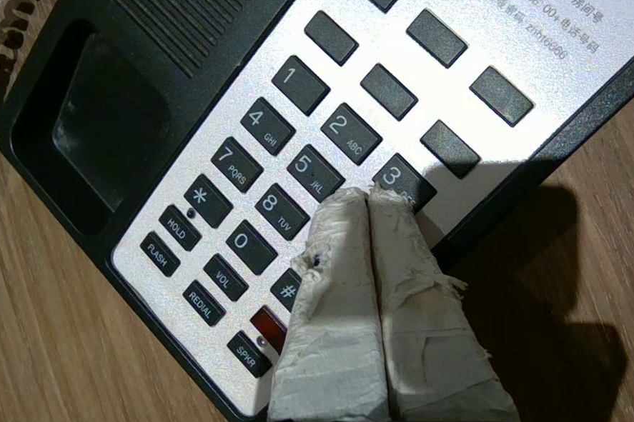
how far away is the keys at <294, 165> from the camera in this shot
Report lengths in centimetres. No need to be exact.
About 13 cm

